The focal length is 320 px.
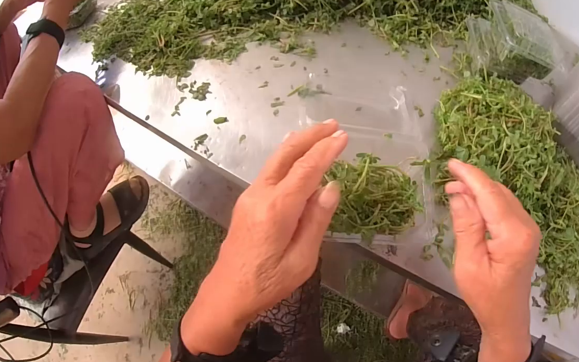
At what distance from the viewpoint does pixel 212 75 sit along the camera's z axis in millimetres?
394

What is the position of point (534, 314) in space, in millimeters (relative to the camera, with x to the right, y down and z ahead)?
(279, 155, 267)

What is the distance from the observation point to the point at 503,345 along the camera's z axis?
17.7 centimetres

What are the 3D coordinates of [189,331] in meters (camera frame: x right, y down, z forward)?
(-0.081, 0.112, 0.218)

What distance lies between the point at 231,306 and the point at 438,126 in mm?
328

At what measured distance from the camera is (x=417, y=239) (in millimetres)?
303

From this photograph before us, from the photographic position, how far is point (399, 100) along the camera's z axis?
0.375m

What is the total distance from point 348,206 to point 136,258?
1.028 meters

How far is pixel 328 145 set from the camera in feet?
0.706

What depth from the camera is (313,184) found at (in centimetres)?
20.5

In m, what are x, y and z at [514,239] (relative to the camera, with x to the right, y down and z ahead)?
(0.146, 0.037, 0.169)

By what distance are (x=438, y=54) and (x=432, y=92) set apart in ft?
0.312

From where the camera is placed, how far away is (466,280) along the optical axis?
18.9 cm

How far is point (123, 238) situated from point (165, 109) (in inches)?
17.05

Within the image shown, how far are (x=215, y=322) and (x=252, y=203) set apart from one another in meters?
0.088

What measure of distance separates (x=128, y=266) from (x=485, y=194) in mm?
1167

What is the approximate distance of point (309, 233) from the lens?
20.3 centimetres

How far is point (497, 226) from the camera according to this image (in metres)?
0.179
